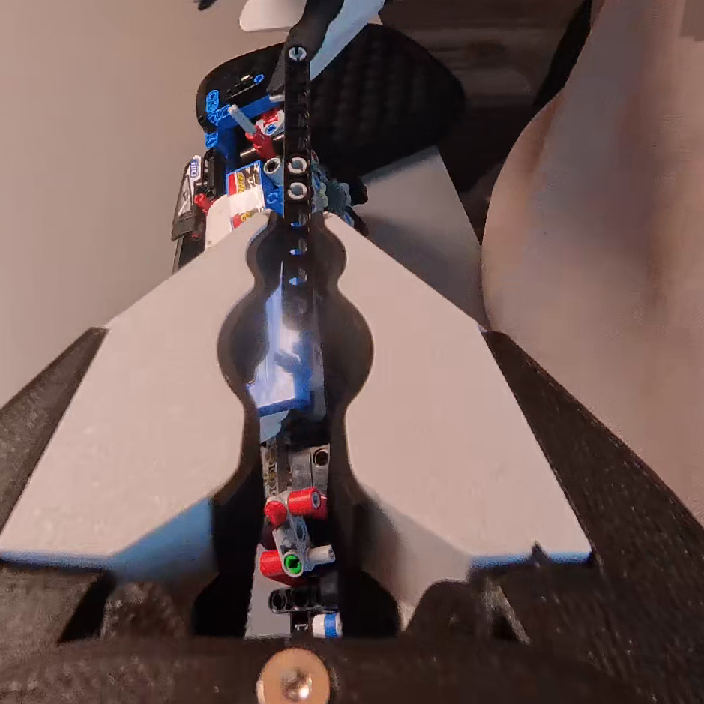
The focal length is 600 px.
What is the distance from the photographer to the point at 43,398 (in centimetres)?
8.1

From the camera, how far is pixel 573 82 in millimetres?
299

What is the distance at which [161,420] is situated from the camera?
3.13 inches

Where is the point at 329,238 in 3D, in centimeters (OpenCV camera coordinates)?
(-0.5, -2.4, 11.9)

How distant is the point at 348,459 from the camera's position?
0.078 metres

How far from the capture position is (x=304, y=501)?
190 millimetres

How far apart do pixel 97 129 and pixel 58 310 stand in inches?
5.52

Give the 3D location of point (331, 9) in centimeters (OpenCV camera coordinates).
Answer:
(-0.8, -11.4, 18.6)

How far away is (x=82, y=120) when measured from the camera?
1.200ft

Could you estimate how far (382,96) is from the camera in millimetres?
396

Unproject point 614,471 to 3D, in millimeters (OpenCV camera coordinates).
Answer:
(31, 14, 80)

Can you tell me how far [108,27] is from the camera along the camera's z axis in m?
0.414

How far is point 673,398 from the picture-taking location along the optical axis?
0.793ft
